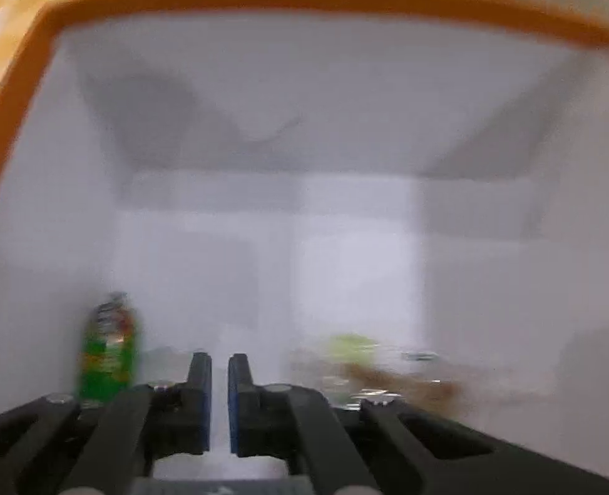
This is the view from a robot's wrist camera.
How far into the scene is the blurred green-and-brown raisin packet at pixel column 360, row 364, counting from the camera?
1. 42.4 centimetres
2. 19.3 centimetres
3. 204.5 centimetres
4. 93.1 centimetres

2.

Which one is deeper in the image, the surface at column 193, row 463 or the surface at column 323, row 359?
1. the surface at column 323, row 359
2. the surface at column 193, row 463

1.

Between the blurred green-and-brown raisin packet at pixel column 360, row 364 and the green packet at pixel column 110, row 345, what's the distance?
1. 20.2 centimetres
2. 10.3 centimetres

2.

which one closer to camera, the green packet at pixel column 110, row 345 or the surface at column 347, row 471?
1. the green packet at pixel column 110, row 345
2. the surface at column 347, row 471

2.

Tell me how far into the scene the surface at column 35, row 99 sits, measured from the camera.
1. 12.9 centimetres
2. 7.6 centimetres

1.

